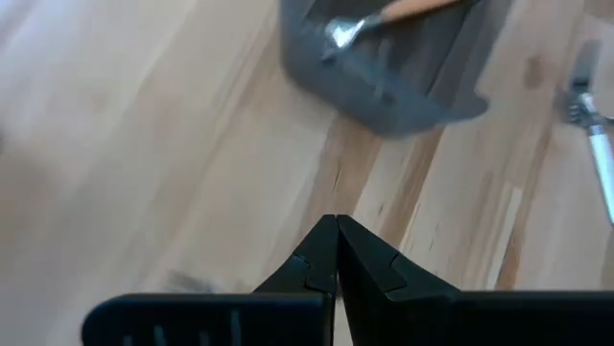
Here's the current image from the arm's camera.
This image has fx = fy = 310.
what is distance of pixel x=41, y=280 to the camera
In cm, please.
18.6 cm.

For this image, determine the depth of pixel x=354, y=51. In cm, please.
24.8 cm.

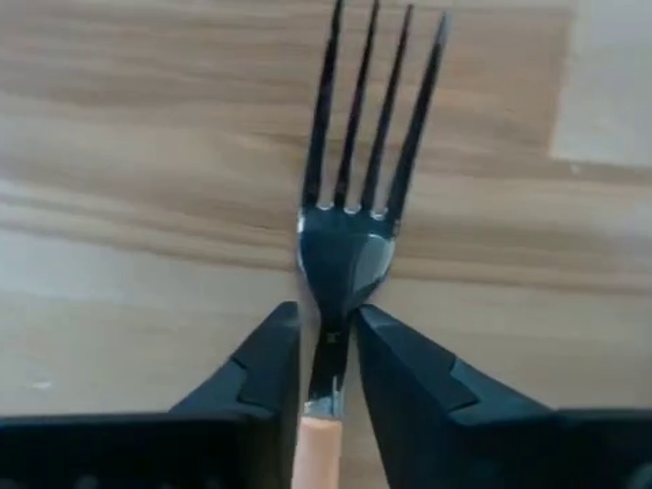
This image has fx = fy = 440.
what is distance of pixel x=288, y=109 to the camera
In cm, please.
10.2 cm.

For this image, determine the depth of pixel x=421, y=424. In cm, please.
6.7 cm.

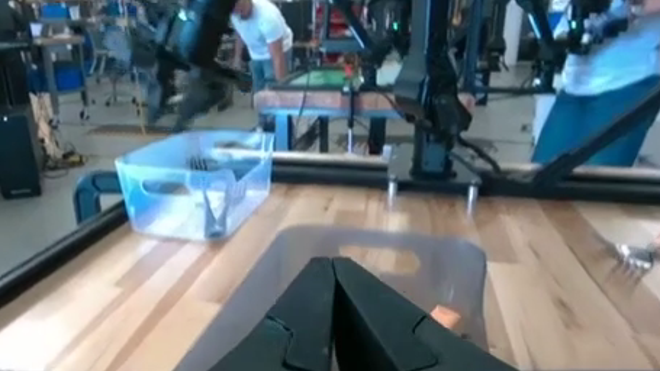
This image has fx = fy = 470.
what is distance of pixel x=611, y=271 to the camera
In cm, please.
46.1 cm.

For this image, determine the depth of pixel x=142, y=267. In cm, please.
44.4 cm.

